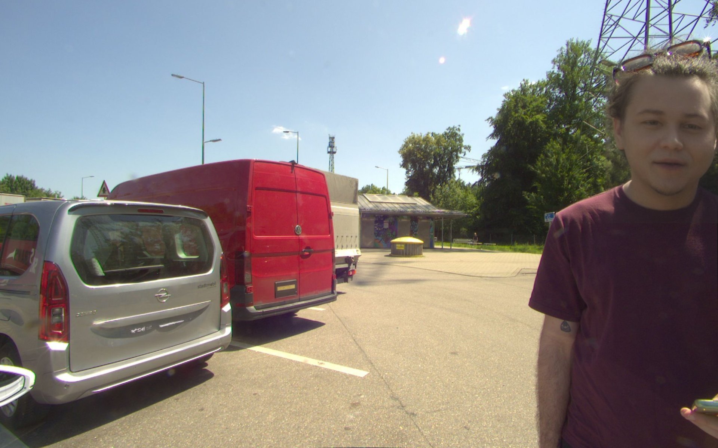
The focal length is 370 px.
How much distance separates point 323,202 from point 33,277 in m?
3.91

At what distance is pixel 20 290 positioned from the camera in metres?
2.73

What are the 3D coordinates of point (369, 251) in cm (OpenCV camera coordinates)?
(66, 135, 2478)

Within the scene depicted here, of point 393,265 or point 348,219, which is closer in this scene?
point 348,219

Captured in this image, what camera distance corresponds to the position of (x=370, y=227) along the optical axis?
29242mm

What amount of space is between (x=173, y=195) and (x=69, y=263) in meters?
3.42

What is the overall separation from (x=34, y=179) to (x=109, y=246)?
295 feet

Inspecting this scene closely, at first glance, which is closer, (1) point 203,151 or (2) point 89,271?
(2) point 89,271

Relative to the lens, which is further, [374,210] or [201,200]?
[374,210]

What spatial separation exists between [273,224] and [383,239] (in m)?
24.6

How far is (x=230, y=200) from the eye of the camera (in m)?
5.11

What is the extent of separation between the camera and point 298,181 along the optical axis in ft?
18.5

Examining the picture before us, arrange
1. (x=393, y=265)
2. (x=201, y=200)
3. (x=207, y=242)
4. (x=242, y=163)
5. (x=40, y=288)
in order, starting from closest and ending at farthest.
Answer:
(x=40, y=288) < (x=207, y=242) < (x=242, y=163) < (x=201, y=200) < (x=393, y=265)

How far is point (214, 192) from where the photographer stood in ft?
17.6

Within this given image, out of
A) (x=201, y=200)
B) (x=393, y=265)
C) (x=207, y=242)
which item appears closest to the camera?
(x=207, y=242)

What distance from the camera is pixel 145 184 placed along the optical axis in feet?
22.0

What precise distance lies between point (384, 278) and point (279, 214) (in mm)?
7867

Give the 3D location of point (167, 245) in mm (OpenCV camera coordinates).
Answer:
(-2199, 158, 4200)

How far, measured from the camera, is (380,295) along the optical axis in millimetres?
9021

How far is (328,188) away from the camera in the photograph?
6.26m

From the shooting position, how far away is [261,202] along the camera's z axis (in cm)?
505

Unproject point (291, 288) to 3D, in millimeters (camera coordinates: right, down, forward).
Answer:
(-1002, 814, 5414)

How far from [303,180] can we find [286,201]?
0.49 meters
